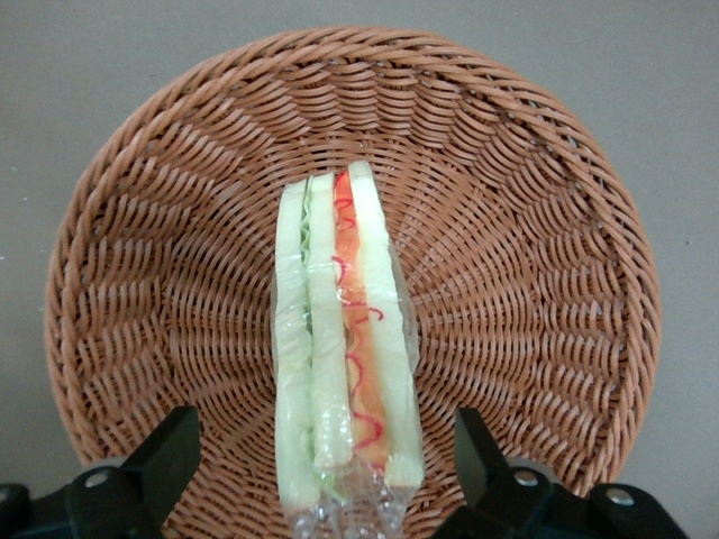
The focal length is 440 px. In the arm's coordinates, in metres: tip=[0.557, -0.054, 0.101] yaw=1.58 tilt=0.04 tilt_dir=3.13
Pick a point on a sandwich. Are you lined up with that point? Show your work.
Sandwich: at (343, 349)
Going straight down, the gripper lands at: (330, 414)
Offset right in the image ≈ 0.006 m
Offset up in the image ≈ 0.028 m
Image right, in the arm's axes = (cos(yaw), sin(yaw)) = (cos(1.58), sin(1.58)) = (-0.009, 1.000)
Image up, in the arm's axes = (-sin(yaw), cos(yaw)) = (-1.000, -0.009)
Move = offset right × image right + offset up × image up = 0.006 × (-0.009, 1.000) + 0.028 × (-1.000, -0.009) = (-0.028, 0.006) m
Goal = tip + move = (0.557, -0.054) + (-0.028, 0.006) = (0.529, -0.048) m
Length of the move = √((-0.028)² + 0.006²) = 0.029 m
Lined up (within 0.02 m)? 0.029 ≥ 0.02, so no
